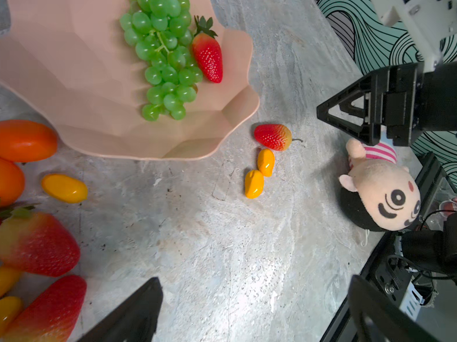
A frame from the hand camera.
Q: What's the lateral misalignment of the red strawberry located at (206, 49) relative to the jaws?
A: left by 5.9 cm
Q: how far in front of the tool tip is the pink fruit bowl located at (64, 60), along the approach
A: around 17.3 cm
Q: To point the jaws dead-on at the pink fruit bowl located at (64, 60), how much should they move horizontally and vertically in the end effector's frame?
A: left by 19.8 cm; up by 9.5 cm
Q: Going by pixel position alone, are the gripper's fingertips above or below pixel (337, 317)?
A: above
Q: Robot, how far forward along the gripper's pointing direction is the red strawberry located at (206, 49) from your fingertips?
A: around 22.9 cm
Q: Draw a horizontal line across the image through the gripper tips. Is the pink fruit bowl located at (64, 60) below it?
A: no
